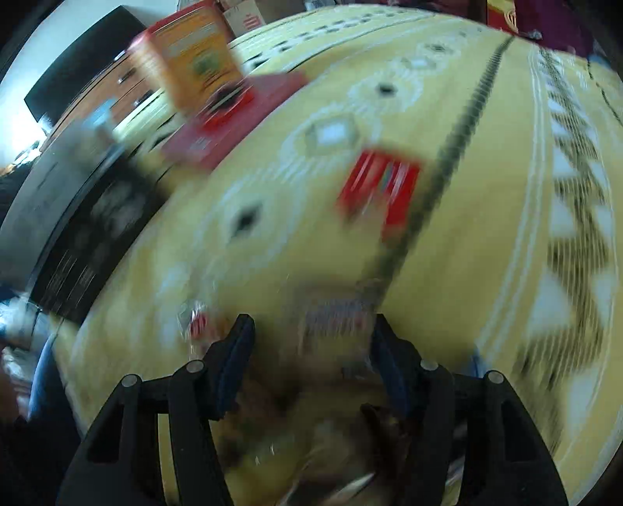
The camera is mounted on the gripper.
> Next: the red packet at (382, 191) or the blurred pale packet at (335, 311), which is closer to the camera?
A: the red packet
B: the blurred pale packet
B
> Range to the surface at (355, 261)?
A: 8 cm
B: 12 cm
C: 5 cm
B
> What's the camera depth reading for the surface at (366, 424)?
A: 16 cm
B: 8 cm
B
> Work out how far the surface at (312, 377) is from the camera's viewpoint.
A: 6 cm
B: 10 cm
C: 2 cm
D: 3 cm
B
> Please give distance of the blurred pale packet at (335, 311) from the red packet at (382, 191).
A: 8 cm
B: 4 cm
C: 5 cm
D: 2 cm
A
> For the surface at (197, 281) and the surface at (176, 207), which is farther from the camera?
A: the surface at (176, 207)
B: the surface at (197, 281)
A
